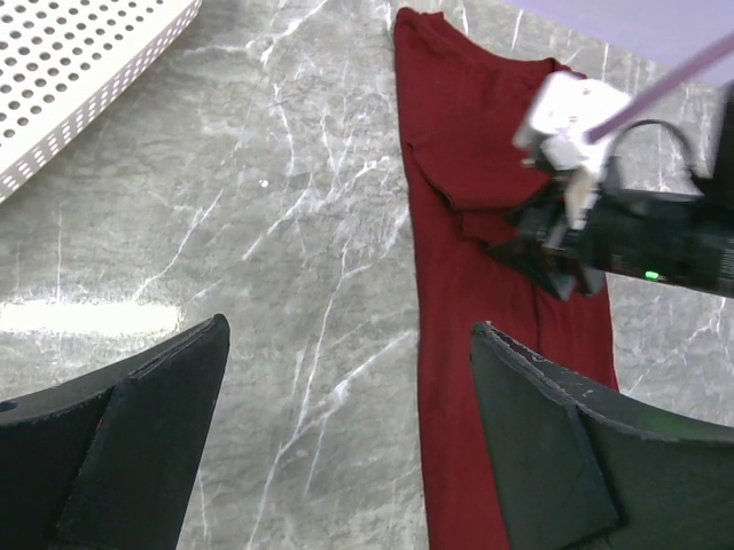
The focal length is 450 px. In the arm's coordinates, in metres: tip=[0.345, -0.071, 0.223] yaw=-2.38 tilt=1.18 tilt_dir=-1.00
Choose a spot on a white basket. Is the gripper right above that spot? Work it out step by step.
White basket: at (72, 54)
Where the gripper would land: (242, 364)
Offset right in the image: about -0.139 m
Offset up in the image: about 0.213 m
Image right, in the arm's axes = (cos(yaw), sin(yaw)) = (cos(-2.38), sin(-2.38)) = (-0.724, -0.690)
Image up, in the arm's axes = (-sin(yaw), cos(yaw)) = (0.690, -0.724)
Move = offset right * image right + offset up * image up = -0.139 * (-0.724, -0.690) + 0.213 * (0.690, -0.724) = (0.248, -0.058) m
Target = tip + move = (0.345, -0.071) + (0.248, -0.058) = (0.593, -0.129) m
Length of the move = sqrt(0.248^2 + (-0.058)^2) = 0.255 m
Lined up (within 0.02 m)? 0.255 >= 0.02, so no
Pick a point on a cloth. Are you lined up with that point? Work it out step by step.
Cloth: at (465, 97)
Where the gripper would land: (242, 364)
Offset right in the image: about 0.202 m
Offset up in the image: about 0.279 m
Image right, in the arm's axes = (cos(yaw), sin(yaw)) = (cos(-2.38), sin(-2.38)) = (-0.724, -0.690)
Image up, in the arm's axes = (-sin(yaw), cos(yaw)) = (0.690, -0.724)
Move = offset right * image right + offset up * image up = 0.202 * (-0.724, -0.690) + 0.279 * (0.690, -0.724) = (0.046, -0.341) m
Target = tip + move = (0.345, -0.071) + (0.046, -0.341) = (0.391, -0.412) m
Length of the move = sqrt(0.046^2 + (-0.341)^2) = 0.344 m
Lined up (within 0.02 m)? 0.344 >= 0.02, so no
